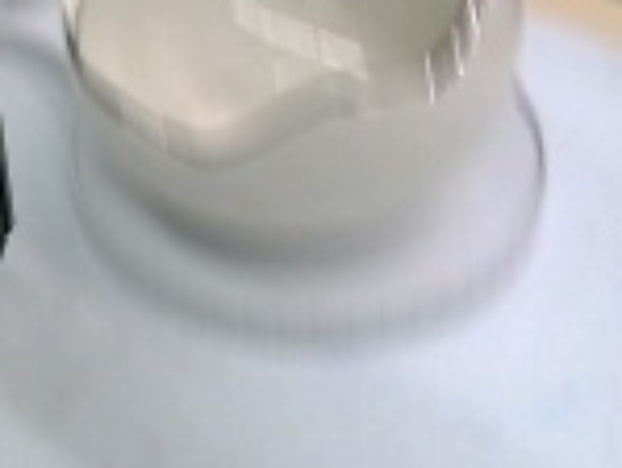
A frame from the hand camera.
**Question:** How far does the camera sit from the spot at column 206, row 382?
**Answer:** 10.4 inches

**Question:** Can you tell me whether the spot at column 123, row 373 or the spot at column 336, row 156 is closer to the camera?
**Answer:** the spot at column 336, row 156

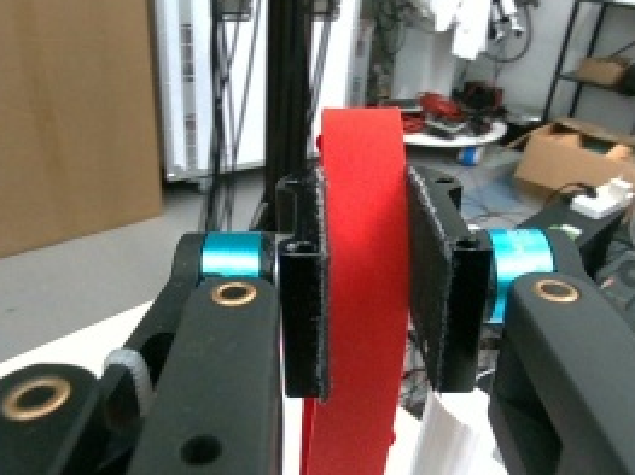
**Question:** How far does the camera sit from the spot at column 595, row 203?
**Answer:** 59.1 inches

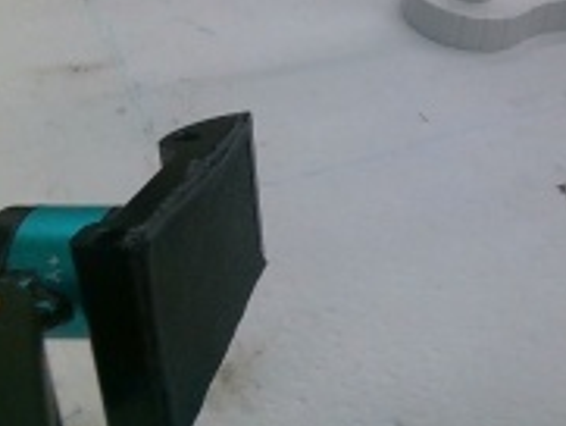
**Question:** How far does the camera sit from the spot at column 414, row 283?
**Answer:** 7.6 inches

